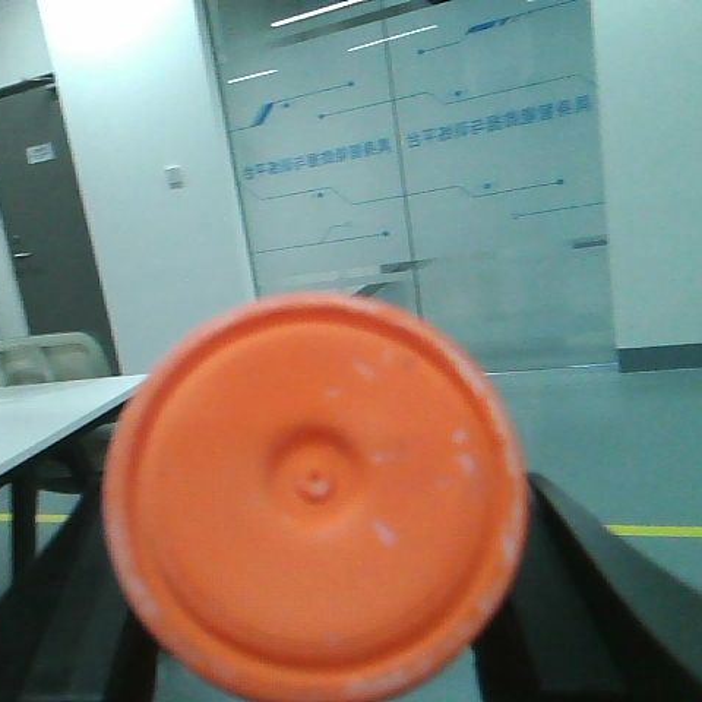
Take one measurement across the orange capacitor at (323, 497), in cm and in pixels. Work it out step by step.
True span ≈ 4.8 cm
Opposite edges: (104, 497), (525, 497)
Span in the image = 525 - 104 = 421 px
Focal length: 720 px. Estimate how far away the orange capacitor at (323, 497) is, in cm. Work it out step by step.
Depth = focal length · true span / span in the image = 720 · 4.8 / 421 = 8.2 cm
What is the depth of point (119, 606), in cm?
8.4
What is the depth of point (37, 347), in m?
2.035
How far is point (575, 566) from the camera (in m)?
0.088
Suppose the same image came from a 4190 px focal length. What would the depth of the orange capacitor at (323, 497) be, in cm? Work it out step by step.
Depth = focal length · true span / span in the image = 4190 · 4.8 / 421 = 47.8 cm
